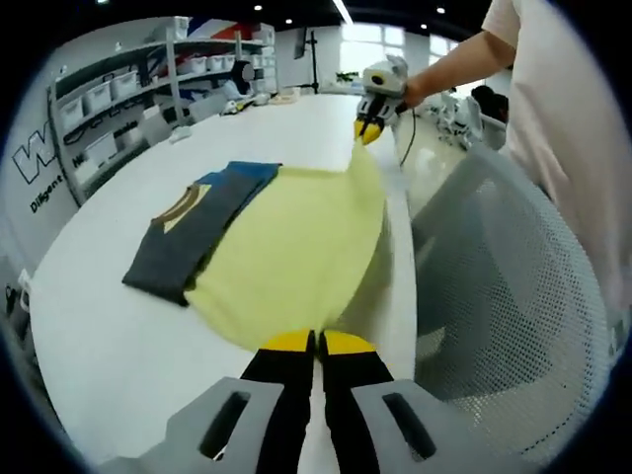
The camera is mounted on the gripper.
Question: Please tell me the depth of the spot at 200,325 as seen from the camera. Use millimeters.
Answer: Approx. 189 millimeters.

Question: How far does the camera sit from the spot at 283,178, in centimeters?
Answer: Approx. 40.6 centimeters.

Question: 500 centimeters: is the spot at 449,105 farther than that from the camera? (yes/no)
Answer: No.

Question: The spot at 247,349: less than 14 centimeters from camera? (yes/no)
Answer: No.

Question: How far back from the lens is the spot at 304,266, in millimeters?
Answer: Approx. 250 millimeters.

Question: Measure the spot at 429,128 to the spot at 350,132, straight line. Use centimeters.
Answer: Approx. 451.6 centimeters.

